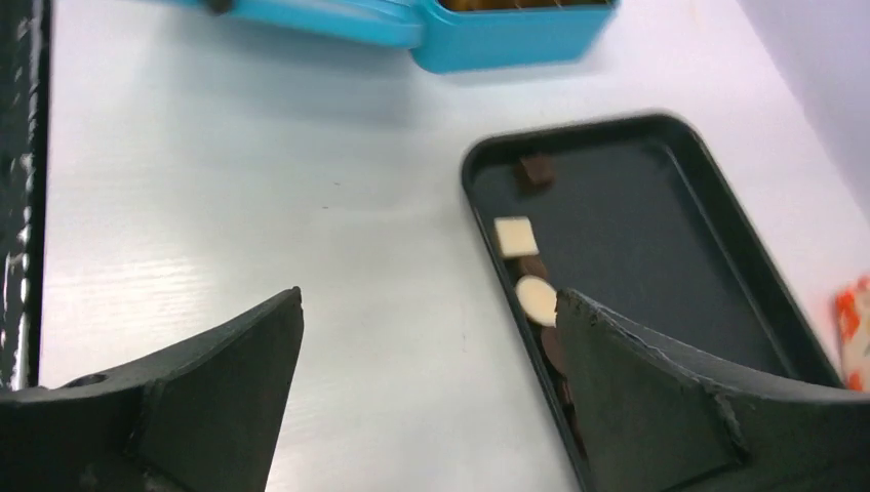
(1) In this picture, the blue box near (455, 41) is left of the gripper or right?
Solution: Right.
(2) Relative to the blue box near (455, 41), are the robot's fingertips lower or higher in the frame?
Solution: Lower.
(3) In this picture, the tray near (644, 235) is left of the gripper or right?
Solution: Right.
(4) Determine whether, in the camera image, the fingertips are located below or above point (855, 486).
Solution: Above.
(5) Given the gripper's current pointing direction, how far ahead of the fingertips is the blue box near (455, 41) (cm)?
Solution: Around 26.4 centimeters.
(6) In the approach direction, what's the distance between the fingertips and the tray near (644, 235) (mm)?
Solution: Around 164 millimeters.
